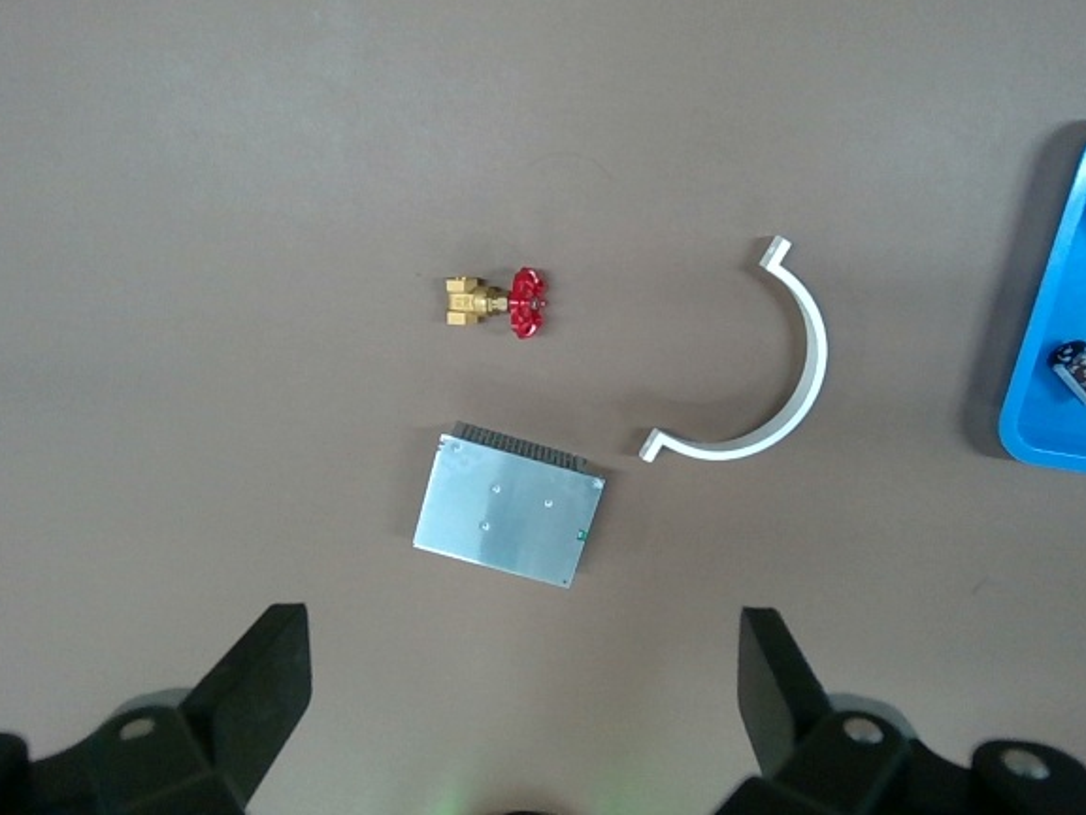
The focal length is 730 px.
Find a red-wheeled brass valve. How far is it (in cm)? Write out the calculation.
Position in the image: (474, 300)
Endpoints: (449, 303), (545, 303)
Size in pixels = 545 - 449 = 96 px
True size ≈ 7.2 cm
Depth = focal length * true size / size in pixels = 730 * 7.2 / 96 = 54.8 cm
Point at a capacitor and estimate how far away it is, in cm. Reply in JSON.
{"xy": [1077, 363], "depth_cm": 54.7}
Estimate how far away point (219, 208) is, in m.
0.55
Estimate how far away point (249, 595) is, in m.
0.63
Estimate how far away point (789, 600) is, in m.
0.63
